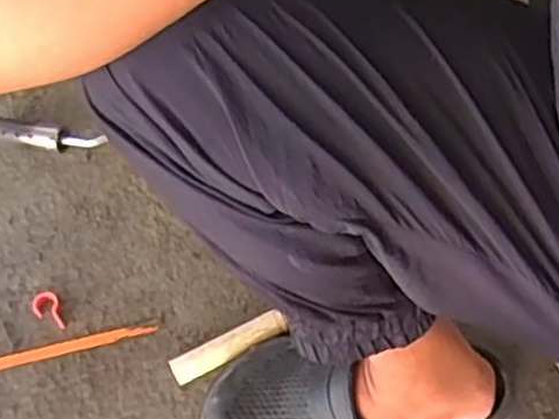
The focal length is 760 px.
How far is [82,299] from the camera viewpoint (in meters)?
0.803

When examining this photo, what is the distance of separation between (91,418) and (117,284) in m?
0.139

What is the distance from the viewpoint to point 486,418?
705mm

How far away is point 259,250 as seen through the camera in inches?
18.09

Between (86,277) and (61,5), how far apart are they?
538mm

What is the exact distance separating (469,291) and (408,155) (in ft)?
0.319

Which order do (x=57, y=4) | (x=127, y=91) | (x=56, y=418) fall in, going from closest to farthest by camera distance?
(x=57, y=4), (x=127, y=91), (x=56, y=418)

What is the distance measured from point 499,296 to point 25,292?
0.537 metres

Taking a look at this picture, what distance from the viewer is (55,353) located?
77.8cm

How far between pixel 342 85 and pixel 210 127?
70 millimetres

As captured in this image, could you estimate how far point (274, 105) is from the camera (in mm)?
376

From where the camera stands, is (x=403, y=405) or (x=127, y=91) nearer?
(x=127, y=91)

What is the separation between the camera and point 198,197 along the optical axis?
427mm

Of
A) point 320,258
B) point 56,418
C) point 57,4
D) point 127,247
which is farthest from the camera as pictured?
point 127,247

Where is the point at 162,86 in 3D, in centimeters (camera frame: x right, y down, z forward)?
(-5.7, -6.0, 36.7)

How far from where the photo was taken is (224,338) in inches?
30.10

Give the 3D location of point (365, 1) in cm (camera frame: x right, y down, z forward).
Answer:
(4.6, -11.2, 40.8)

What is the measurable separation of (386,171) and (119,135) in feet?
0.475

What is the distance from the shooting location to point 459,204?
1.359 feet

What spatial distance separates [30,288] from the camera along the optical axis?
80.8cm

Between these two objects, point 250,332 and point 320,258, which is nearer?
point 320,258

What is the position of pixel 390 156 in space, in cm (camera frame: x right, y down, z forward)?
(5.8, -2.8, 39.9)
